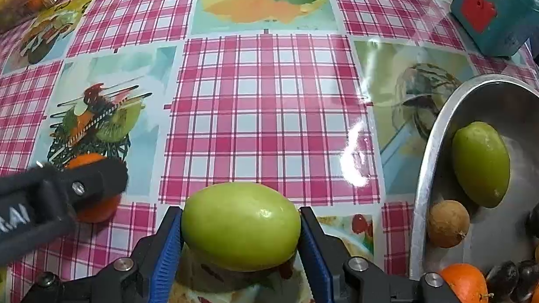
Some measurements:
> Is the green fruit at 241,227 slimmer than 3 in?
yep
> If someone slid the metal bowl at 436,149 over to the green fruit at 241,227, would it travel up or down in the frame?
down
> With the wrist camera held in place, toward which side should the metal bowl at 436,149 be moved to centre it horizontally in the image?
left
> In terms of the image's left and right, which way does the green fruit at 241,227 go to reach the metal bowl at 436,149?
right
